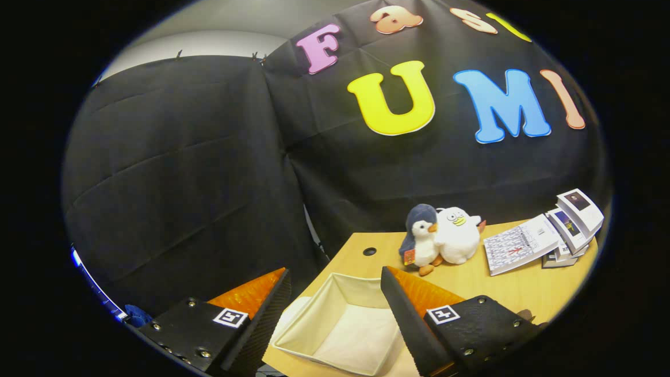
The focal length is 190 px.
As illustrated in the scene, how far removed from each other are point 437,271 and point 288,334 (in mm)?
466

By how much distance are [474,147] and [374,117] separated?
402 millimetres

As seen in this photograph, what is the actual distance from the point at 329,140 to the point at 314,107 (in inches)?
7.75

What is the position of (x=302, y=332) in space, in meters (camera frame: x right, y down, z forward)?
(-0.071, 0.358, 0.288)

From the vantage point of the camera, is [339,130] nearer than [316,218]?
Yes

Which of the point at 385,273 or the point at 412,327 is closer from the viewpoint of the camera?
the point at 412,327

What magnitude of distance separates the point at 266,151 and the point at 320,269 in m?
0.85

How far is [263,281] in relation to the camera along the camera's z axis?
0.359ft

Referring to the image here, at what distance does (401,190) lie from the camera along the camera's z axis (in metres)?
0.74

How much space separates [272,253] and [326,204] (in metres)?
0.40

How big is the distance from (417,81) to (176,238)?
1116 mm

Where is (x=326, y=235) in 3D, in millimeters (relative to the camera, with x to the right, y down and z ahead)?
(-51, 315, 1085)

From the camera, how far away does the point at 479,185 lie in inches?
21.54

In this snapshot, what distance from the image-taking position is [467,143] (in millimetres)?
526

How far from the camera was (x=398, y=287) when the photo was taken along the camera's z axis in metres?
0.10

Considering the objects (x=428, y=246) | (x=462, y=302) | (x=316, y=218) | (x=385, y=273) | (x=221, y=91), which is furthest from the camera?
(x=316, y=218)

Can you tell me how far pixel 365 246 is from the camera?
0.76 m

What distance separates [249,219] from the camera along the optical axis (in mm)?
776

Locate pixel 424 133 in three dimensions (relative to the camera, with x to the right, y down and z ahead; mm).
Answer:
(321, -230, 605)

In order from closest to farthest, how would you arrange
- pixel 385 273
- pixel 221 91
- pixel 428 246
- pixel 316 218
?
pixel 385 273 < pixel 428 246 < pixel 221 91 < pixel 316 218

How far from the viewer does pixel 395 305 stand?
9.8 centimetres

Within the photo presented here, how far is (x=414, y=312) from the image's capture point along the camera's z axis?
7.1 centimetres

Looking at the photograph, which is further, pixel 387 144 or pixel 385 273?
pixel 387 144
